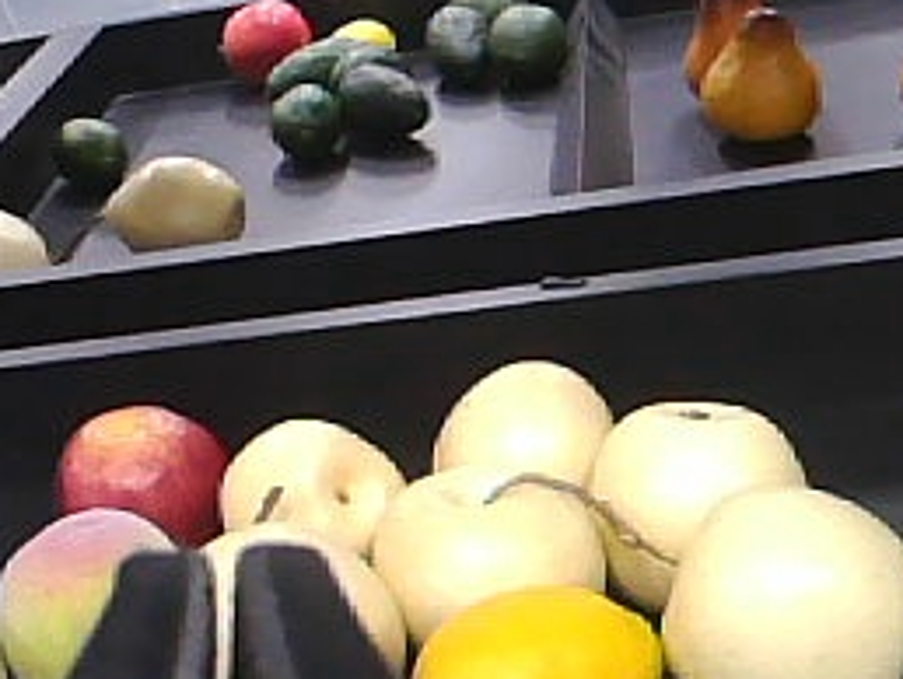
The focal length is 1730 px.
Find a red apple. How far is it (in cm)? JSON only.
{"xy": [267, 33], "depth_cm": 152.6}
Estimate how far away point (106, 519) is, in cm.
68.6
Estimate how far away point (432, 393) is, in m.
0.817
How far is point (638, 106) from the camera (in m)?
1.301
